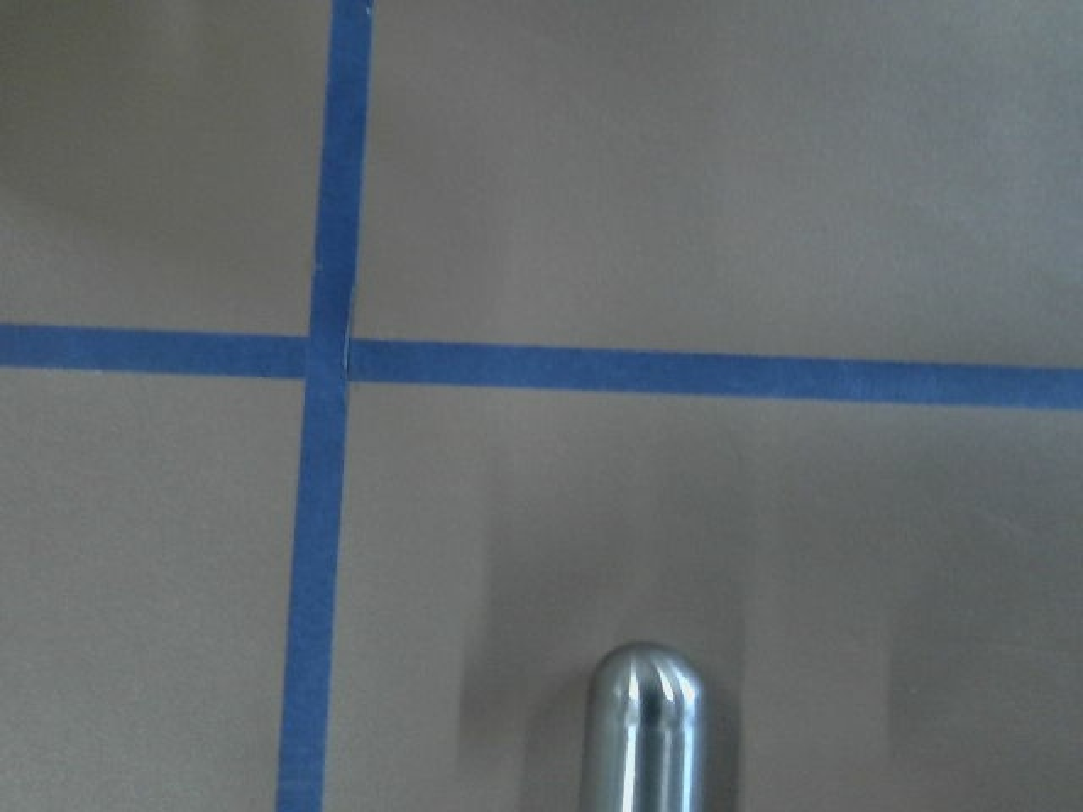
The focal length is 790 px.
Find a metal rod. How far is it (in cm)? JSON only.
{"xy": [648, 714], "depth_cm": 15.6}
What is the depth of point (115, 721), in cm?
16.8
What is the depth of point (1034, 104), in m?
0.187
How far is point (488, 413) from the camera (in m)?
0.177
